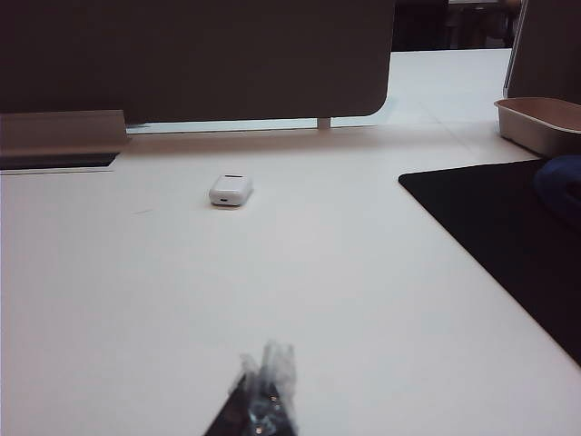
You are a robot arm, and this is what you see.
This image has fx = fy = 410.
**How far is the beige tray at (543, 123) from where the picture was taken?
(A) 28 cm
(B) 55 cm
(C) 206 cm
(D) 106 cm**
B

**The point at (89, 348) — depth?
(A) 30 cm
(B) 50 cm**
A

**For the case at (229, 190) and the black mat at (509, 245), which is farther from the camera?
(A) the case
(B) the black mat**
A

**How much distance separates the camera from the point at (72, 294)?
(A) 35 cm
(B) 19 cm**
A

